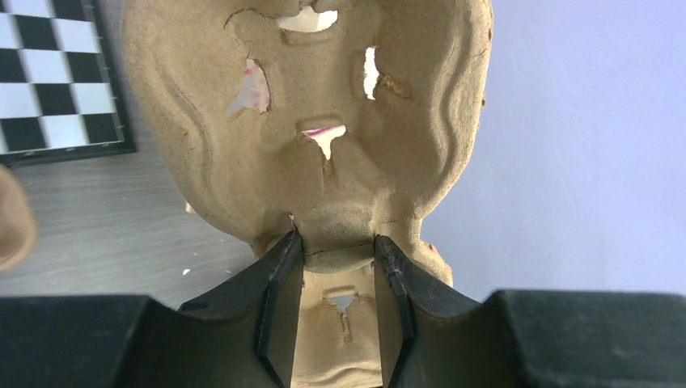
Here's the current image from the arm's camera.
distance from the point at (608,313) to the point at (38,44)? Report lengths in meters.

0.530 meters

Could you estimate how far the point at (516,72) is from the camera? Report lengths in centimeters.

68.1 centimeters

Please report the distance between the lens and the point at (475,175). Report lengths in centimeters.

76.2 centimeters

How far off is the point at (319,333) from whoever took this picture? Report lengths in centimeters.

16.9 centimeters

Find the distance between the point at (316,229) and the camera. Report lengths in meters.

0.138 meters

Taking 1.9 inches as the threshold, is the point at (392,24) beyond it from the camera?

Yes

